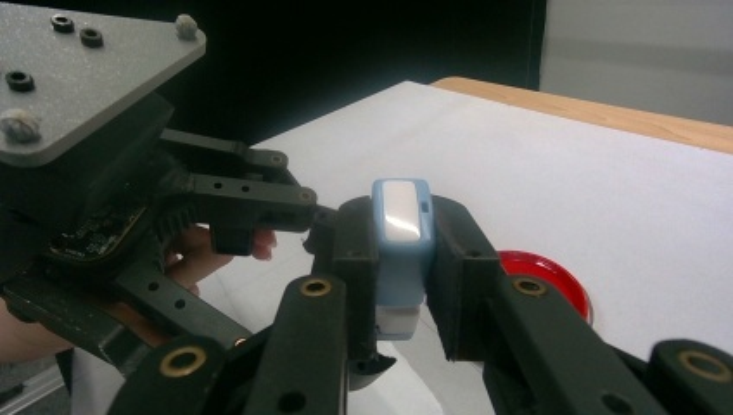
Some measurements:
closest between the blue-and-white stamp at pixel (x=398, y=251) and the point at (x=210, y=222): the blue-and-white stamp at pixel (x=398, y=251)
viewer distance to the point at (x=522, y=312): 0.06 m
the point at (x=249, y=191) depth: 0.14 m
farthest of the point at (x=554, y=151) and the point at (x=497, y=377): the point at (x=554, y=151)
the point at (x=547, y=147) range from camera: 0.37 m
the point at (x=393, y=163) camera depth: 0.40 m
